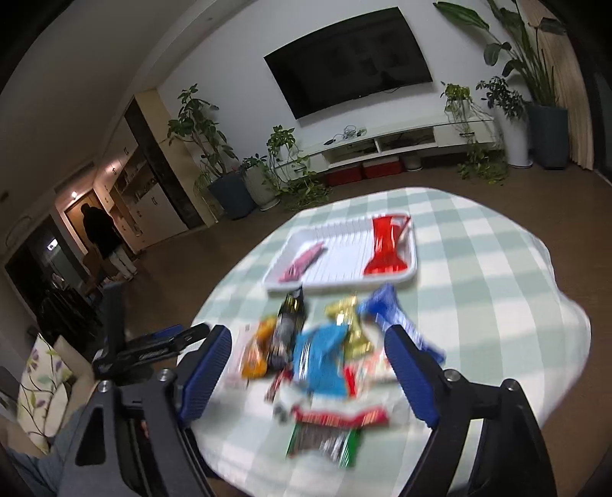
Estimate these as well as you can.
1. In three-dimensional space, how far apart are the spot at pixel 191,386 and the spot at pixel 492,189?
approximately 5.8 feet
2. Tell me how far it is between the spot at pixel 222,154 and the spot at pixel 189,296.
approximately 5.5 feet
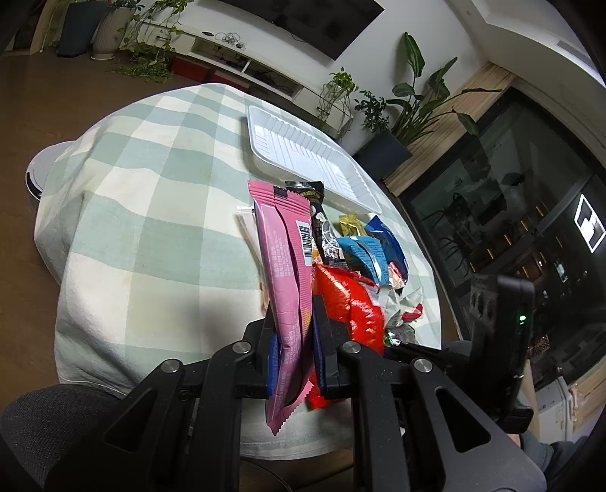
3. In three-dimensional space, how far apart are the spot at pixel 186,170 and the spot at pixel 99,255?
approximately 0.5 feet
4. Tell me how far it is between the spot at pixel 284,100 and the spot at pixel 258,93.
approximately 0.8 feet
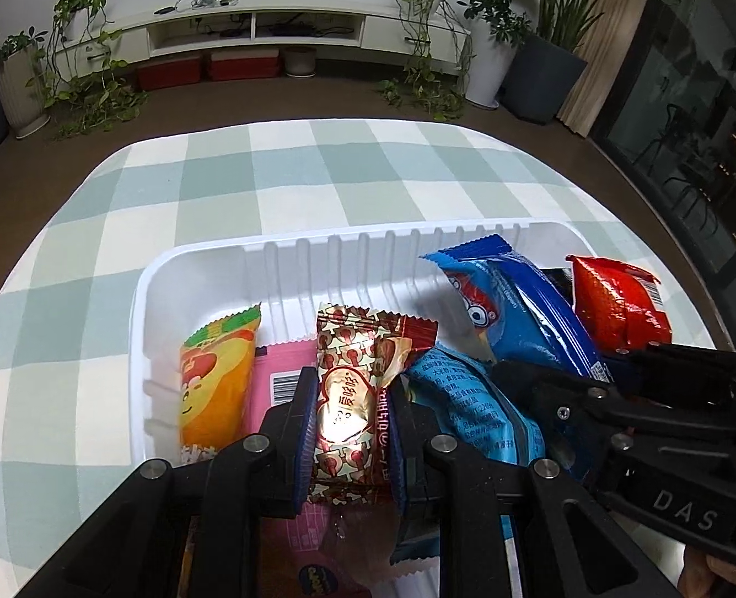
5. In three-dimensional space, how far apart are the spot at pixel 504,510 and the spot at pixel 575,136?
approximately 8.5 feet
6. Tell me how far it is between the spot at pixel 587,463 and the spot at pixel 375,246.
approximately 0.5 feet
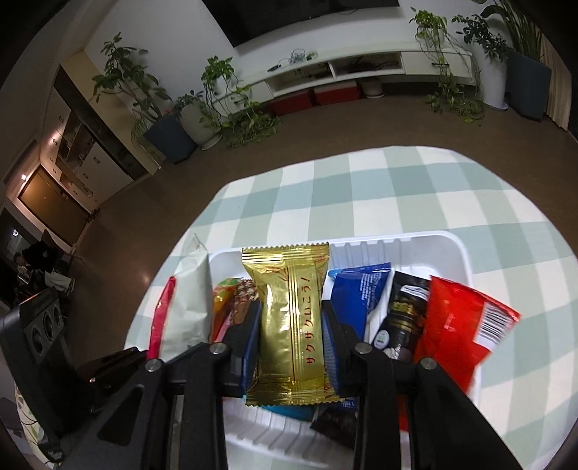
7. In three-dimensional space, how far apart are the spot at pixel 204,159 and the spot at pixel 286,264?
approximately 6.5 feet
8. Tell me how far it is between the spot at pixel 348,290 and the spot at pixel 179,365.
approximately 0.4 feet
